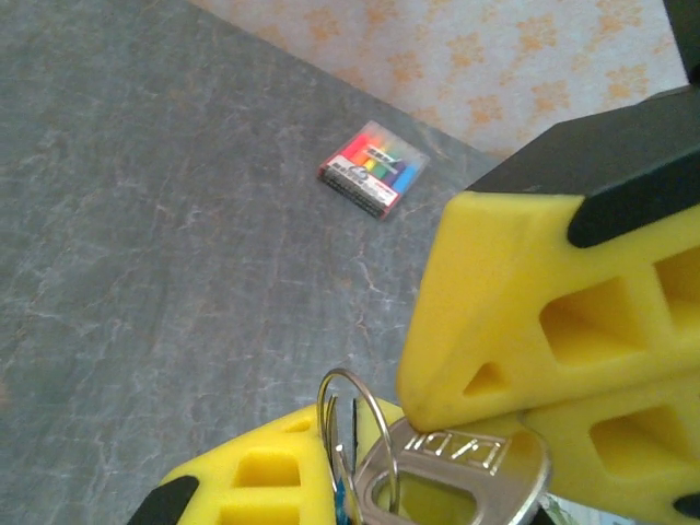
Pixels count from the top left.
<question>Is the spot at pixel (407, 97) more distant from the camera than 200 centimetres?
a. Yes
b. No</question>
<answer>b</answer>
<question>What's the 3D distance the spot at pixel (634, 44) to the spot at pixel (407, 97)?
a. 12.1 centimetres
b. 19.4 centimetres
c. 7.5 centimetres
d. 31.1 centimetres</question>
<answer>d</answer>
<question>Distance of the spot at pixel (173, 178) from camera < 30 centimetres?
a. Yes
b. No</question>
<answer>b</answer>
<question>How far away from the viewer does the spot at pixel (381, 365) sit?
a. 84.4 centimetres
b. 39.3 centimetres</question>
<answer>b</answer>
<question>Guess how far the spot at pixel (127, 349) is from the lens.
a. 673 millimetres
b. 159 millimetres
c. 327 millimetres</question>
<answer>c</answer>
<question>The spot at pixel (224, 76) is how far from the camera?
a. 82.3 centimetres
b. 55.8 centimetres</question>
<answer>b</answer>
